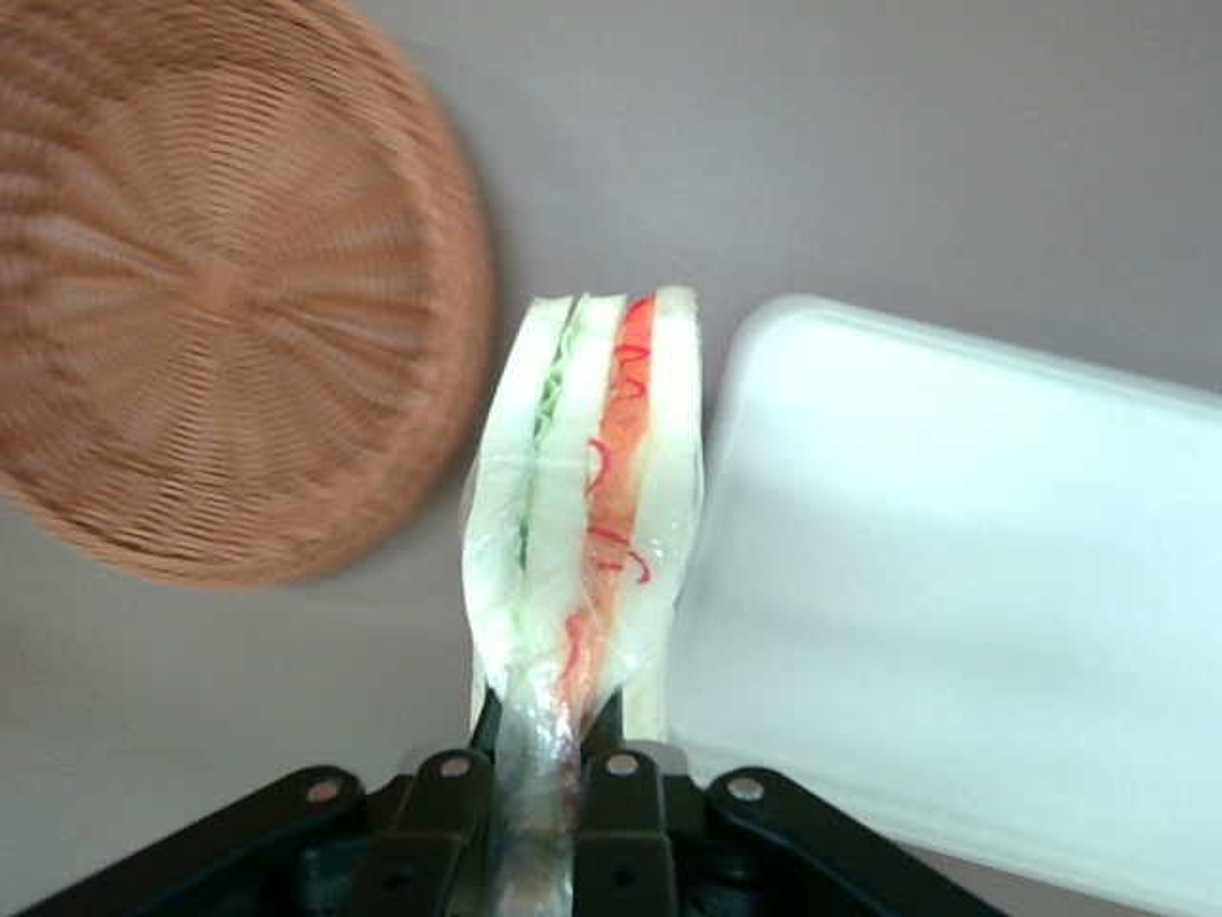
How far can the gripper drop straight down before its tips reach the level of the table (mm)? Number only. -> 235
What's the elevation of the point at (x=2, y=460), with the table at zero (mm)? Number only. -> 49
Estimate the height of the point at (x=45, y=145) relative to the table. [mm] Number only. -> 20
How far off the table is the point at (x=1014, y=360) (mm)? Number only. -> 0
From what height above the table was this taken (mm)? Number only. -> 384
